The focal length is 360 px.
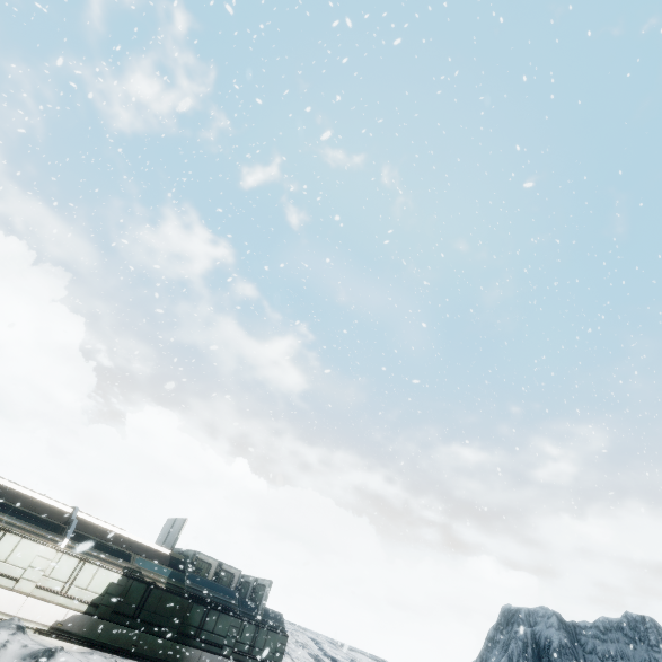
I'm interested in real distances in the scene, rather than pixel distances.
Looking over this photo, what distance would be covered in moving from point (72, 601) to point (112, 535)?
4.03 m

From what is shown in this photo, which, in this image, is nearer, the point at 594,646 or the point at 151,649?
the point at 151,649

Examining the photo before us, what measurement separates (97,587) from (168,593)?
11.6ft

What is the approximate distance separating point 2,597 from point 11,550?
1.68 meters

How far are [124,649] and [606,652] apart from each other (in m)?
32.3

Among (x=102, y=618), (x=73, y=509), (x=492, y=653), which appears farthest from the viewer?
(x=492, y=653)

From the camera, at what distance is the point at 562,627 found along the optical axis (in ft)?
92.4

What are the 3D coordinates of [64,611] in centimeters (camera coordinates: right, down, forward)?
(-1185, 1255, 1564)

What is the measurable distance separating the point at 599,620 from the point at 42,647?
121 ft

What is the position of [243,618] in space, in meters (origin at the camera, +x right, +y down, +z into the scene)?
(-5.13, 16.75, 20.51)

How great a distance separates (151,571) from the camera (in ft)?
62.1

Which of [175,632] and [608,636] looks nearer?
[175,632]

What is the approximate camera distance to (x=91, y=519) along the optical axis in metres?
19.9

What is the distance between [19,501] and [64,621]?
6112mm

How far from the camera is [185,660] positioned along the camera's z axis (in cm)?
1798

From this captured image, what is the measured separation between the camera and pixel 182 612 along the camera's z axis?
18602 mm

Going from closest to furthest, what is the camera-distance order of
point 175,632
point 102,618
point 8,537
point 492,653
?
point 8,537, point 102,618, point 175,632, point 492,653

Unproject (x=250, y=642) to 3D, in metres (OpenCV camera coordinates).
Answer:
(-4.64, 18.00, 20.35)

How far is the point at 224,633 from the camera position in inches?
772

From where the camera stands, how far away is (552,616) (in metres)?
28.8

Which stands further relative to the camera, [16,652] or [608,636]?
[608,636]

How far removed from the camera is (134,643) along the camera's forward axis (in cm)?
1688

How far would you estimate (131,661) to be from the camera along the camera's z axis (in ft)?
53.7
